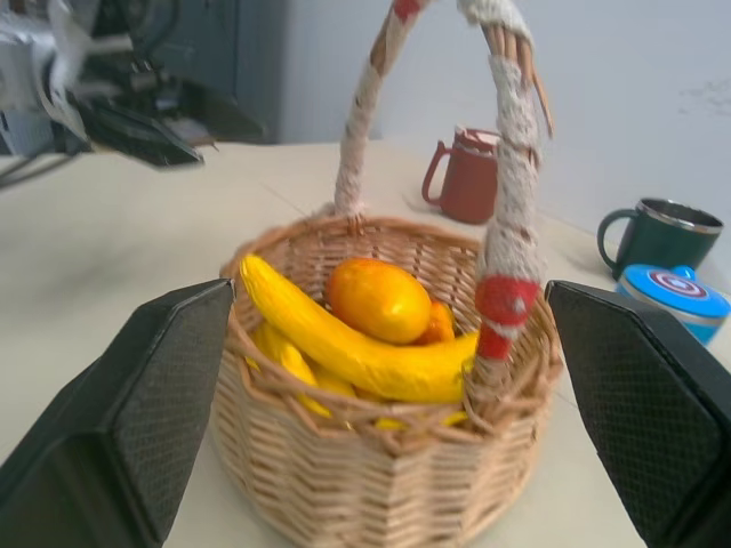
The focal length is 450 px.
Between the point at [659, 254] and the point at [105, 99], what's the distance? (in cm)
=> 58.9 cm
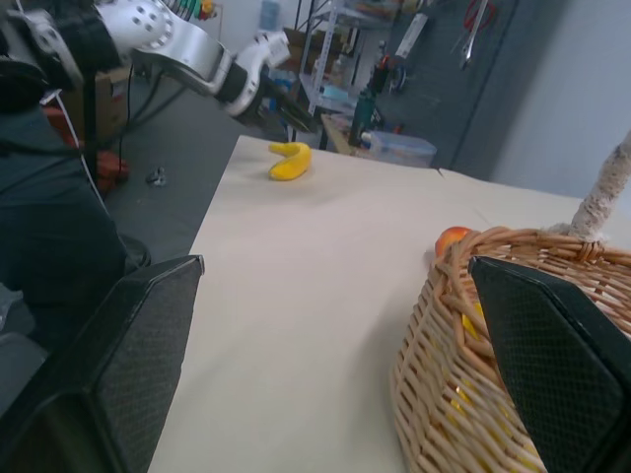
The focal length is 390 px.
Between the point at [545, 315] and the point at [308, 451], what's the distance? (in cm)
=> 18.0 cm
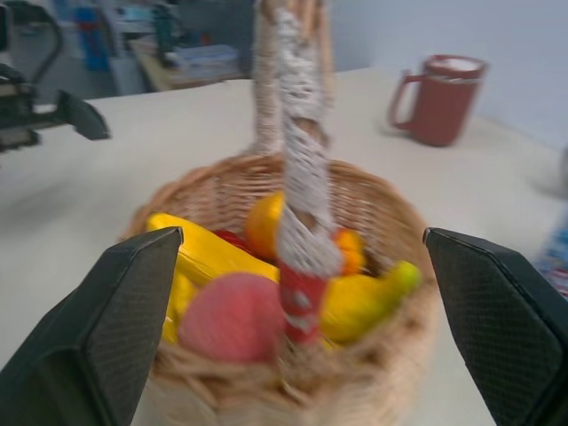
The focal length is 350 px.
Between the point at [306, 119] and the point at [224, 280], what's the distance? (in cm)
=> 12.2 cm
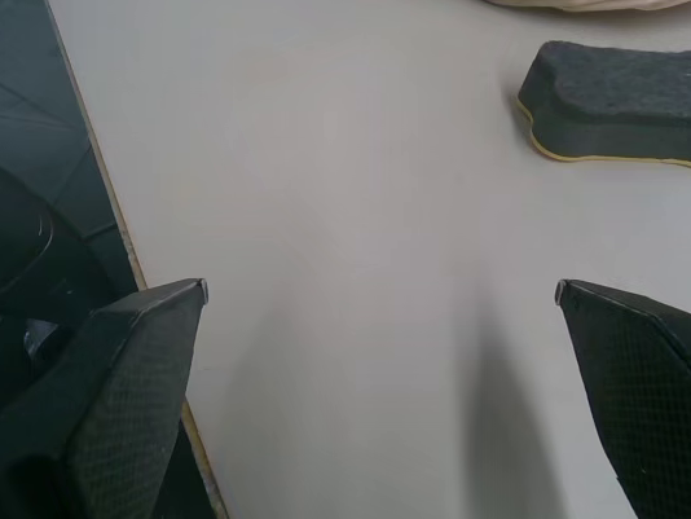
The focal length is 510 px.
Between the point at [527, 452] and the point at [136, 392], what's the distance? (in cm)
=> 8.6 cm
